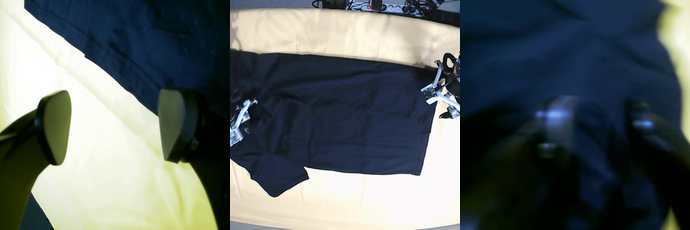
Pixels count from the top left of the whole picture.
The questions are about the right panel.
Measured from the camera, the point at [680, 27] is 26 centimeters away.
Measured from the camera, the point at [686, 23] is 27 centimeters away.
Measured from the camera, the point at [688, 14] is 27 centimeters away.
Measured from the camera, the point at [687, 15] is 27 centimeters away.
